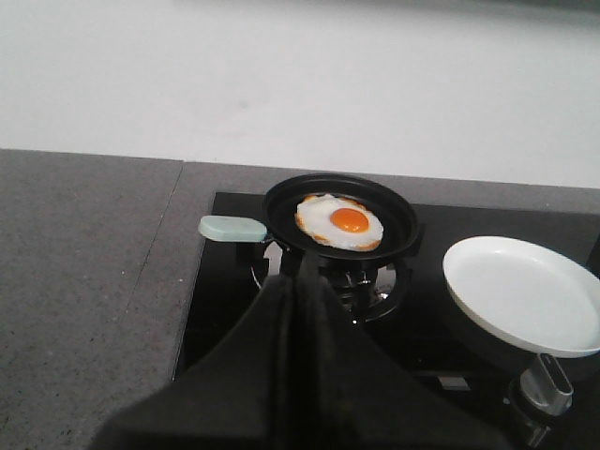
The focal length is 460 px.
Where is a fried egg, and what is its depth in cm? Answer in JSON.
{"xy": [338, 223], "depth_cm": 47.7}
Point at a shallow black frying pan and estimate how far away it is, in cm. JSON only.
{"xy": [280, 208], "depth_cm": 49.6}
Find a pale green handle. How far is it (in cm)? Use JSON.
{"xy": [231, 228], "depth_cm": 39.1}
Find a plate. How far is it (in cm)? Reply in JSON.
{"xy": [521, 292], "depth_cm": 52.1}
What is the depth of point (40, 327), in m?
0.42
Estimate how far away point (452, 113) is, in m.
0.72
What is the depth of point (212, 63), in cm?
65.7
